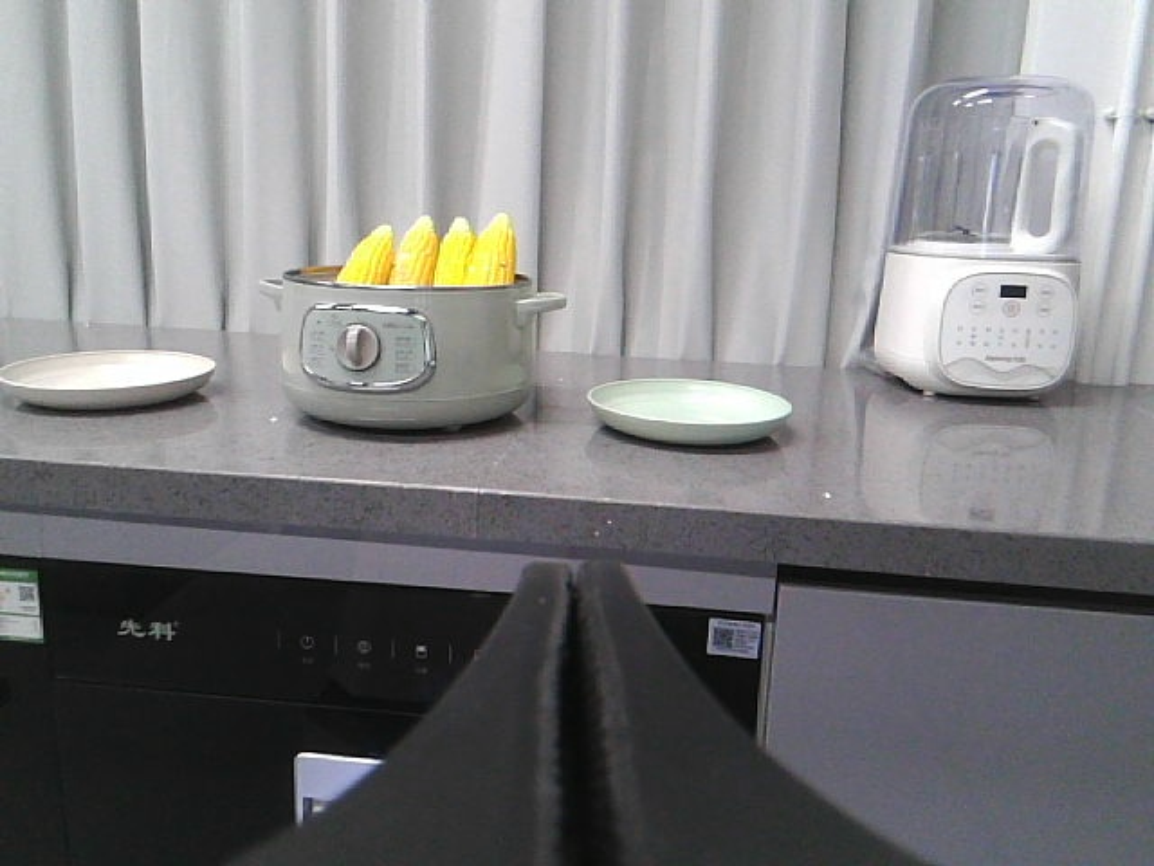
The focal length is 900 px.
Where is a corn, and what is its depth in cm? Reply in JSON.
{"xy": [370, 260], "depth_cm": 90.4}
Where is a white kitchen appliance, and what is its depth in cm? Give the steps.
Pixel: (979, 287)
Opposite edges: (970, 393), (994, 80)
Span in pixels = sqrt((994 - 970)**2 + (393 - 80)**2) = 314 px
Actual span ~ 35.3 cm
Depth = focal length * actual span / span in pixels = 900 * 35.3 / 314 = 101.2 cm
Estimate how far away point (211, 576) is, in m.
0.722
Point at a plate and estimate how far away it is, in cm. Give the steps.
Pixel: (668, 423)
Opposite edges: (595, 412), (790, 412)
Span in pixels = 790 - 595 = 195 px
Actual span ~ 18.2 cm
Depth = focal length * actual span / span in pixels = 900 * 18.2 / 195 = 84.0 cm
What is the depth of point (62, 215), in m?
1.346
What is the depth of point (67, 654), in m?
0.753
